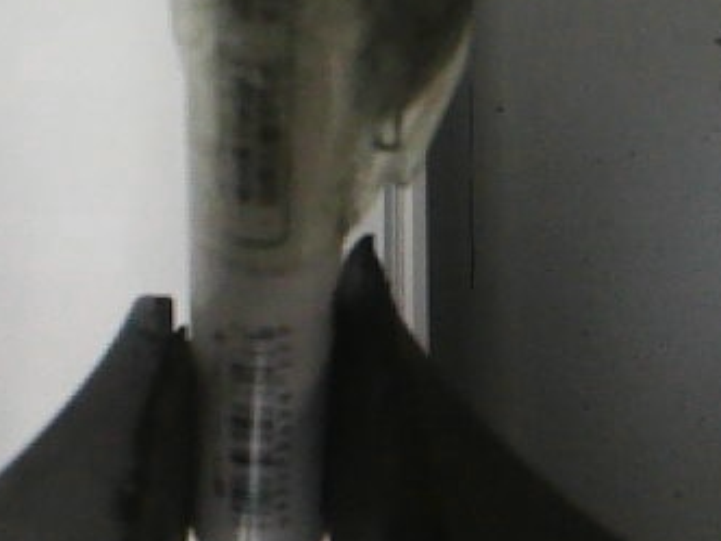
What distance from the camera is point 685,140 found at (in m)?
1.008

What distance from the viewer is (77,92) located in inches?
12.05

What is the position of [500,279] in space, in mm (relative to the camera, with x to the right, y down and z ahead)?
(137, 7, 1073)

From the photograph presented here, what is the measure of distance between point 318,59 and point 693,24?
0.992 metres

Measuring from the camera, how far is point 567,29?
1.052 m

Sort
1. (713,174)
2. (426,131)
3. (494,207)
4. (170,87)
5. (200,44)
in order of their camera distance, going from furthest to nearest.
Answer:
(494,207)
(713,174)
(170,87)
(426,131)
(200,44)

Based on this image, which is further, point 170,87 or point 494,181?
point 494,181

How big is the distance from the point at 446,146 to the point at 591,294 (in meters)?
0.205

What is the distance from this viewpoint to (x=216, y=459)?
0.351ft

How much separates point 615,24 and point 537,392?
35.9 centimetres

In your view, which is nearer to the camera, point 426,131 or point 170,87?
point 426,131

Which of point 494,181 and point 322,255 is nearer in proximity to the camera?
point 322,255

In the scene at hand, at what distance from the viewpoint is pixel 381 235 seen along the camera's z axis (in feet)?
1.225

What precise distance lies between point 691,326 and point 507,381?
17.7 centimetres

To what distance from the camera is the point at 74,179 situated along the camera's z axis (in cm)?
30.7

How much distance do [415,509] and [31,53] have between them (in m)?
0.251

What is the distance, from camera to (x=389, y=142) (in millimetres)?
104

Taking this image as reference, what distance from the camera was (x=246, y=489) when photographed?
108 millimetres

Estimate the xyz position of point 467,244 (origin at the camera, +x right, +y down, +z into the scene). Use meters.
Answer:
(0.107, -0.027, 1.087)

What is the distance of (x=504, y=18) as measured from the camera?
107.9cm

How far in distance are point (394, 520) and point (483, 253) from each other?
100.4cm

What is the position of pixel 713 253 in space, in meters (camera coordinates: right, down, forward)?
(0.315, -0.018, 0.997)

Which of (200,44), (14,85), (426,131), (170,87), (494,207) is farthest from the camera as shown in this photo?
(494,207)
